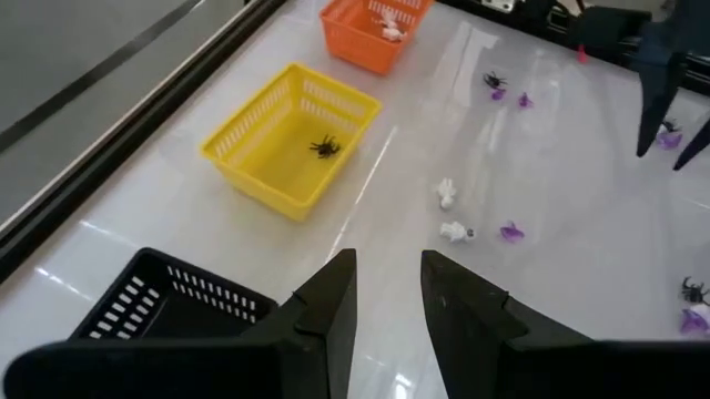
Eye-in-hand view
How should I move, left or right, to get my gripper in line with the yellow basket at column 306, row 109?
left
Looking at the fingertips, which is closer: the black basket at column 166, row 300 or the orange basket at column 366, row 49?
the black basket
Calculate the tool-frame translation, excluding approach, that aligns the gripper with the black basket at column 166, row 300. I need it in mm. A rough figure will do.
left: 165 mm and down: 118 mm
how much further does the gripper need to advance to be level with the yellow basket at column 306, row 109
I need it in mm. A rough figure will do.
approx. 329 mm
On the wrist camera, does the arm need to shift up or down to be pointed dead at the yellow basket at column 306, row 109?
up
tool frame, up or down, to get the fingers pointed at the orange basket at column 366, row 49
up
